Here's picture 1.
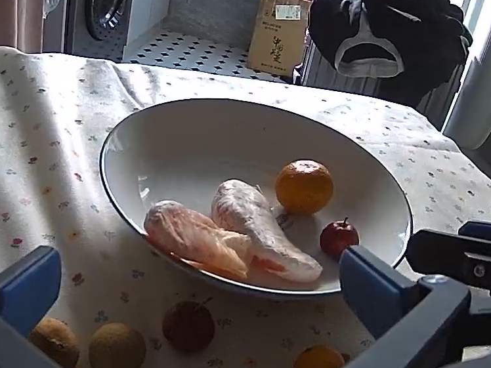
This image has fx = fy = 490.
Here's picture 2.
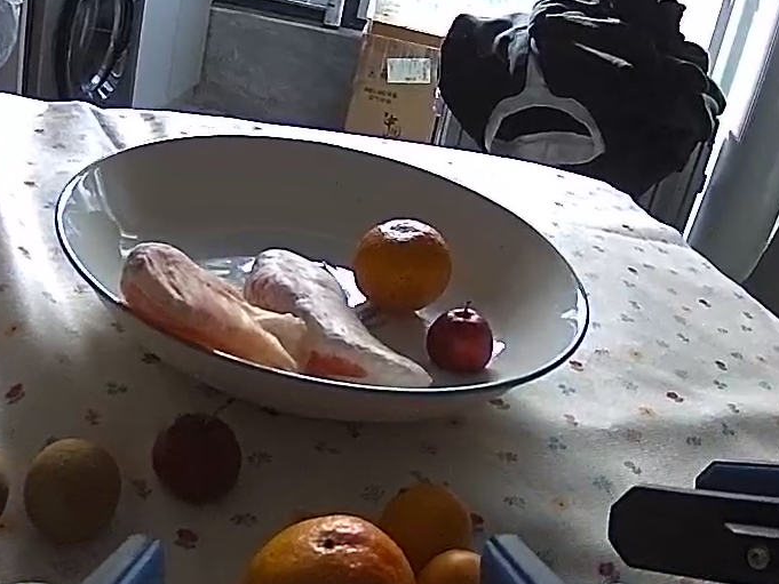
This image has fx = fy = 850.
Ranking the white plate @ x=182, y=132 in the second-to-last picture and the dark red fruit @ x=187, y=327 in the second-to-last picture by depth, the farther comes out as the white plate.
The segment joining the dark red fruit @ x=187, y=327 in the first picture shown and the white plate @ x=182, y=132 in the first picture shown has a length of 172 mm.
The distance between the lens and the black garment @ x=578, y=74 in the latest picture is 1189 mm.
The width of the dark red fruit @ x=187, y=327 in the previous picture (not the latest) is 27 mm.
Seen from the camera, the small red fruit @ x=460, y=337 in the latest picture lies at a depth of 315 mm.
